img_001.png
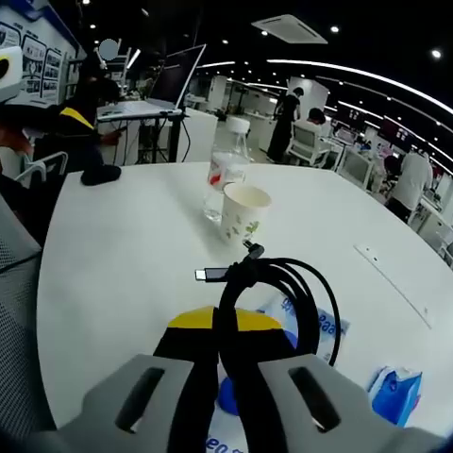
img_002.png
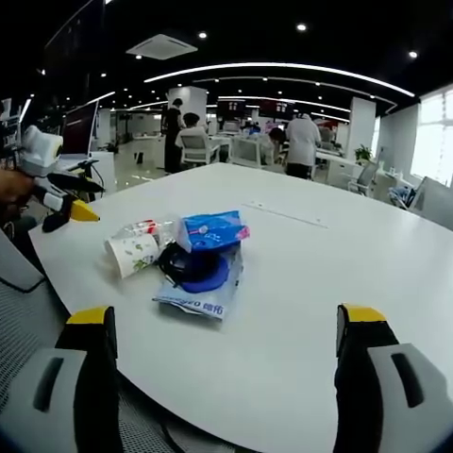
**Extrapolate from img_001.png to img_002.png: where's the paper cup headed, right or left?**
left

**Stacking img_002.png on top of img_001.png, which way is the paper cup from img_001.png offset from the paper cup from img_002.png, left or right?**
right

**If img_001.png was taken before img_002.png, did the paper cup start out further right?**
yes

